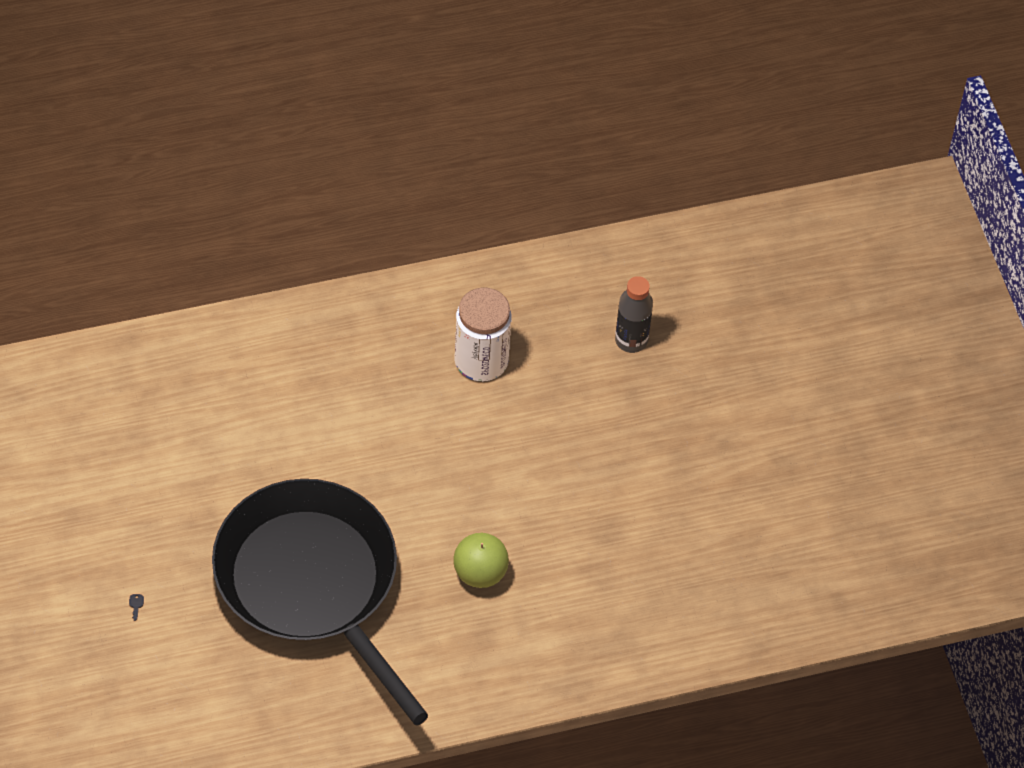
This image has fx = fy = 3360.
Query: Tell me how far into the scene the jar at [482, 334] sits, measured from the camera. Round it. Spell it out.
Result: Four hundred forty-seven centimetres.
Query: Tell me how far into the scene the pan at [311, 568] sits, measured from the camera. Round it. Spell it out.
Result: Four hundred forty centimetres.
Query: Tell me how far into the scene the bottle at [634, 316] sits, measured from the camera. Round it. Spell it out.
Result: Four hundred fifty-three centimetres.
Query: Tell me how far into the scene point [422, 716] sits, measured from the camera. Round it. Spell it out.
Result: Four hundred twenty-two centimetres.
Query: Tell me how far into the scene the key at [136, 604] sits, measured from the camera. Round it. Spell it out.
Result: Four hundred thirty-six centimetres.
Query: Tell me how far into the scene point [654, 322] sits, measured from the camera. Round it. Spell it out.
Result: Four hundred sixty-three centimetres.
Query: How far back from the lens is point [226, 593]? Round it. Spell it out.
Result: Four hundred thirty-four centimetres.
